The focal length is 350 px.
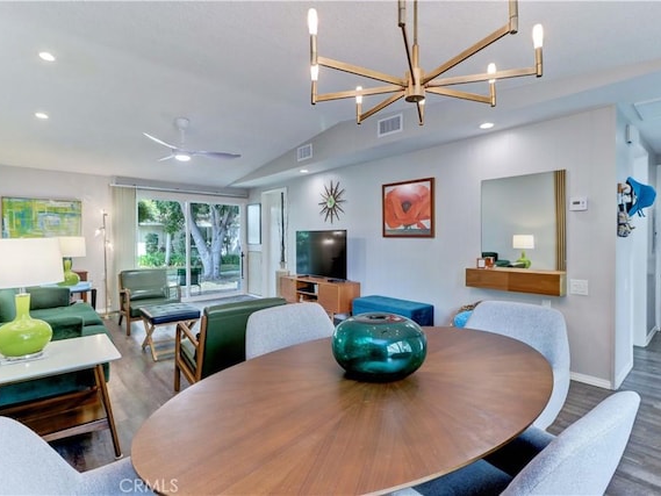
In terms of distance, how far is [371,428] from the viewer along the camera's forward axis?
3.06 ft

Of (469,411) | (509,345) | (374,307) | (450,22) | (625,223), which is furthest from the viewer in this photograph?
(374,307)

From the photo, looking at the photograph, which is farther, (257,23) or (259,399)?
(257,23)

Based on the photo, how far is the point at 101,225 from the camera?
6427 millimetres

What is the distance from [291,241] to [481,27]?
503 centimetres

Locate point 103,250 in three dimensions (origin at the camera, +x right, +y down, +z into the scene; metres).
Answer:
(-4.14, 0.05, 6.45)

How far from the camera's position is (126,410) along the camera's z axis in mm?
2691

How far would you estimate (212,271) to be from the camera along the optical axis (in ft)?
25.5

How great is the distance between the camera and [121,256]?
639 cm

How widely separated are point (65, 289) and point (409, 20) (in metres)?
4.79

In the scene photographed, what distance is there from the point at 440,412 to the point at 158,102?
4.36m

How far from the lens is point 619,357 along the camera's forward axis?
3053 millimetres

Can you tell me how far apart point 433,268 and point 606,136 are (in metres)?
2.13

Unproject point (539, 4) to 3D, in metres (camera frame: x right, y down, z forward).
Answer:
(1.22, -1.42, 2.01)

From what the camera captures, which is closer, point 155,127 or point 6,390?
point 6,390

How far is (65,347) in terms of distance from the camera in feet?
7.67

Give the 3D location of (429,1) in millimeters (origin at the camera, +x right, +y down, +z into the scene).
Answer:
(593, -1475, 2080)

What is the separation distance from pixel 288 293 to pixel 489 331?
4.47 meters

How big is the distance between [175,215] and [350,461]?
23.9ft

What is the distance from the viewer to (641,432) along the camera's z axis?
231cm

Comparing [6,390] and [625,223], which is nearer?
[6,390]

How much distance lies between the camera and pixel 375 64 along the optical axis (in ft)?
9.44

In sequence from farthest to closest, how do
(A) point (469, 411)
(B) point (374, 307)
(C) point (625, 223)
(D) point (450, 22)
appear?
(B) point (374, 307) → (C) point (625, 223) → (D) point (450, 22) → (A) point (469, 411)
